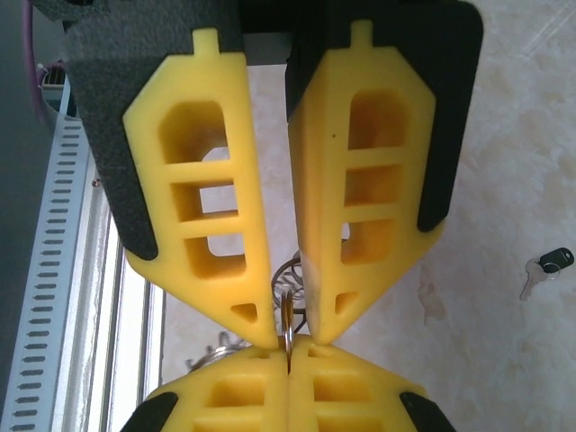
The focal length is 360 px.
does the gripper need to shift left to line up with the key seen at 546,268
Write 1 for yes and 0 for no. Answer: 0
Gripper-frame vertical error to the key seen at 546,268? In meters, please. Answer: down: 0.153 m
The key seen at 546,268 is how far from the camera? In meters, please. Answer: 0.402 m
